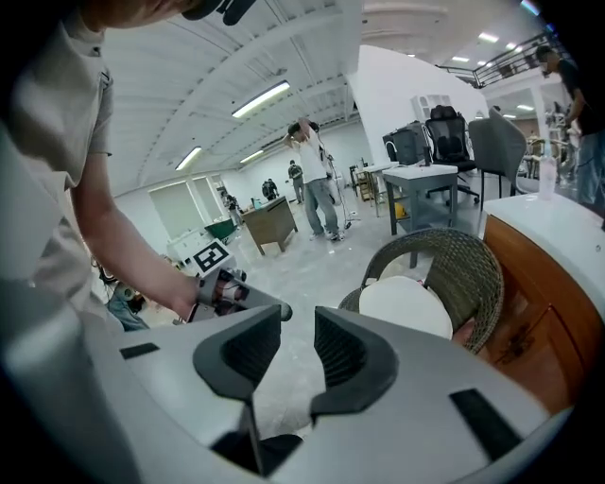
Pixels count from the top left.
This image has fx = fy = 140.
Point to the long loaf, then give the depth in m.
no long loaf visible
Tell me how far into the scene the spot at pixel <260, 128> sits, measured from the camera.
3.79 meters
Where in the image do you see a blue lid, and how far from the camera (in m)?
blue lid not found
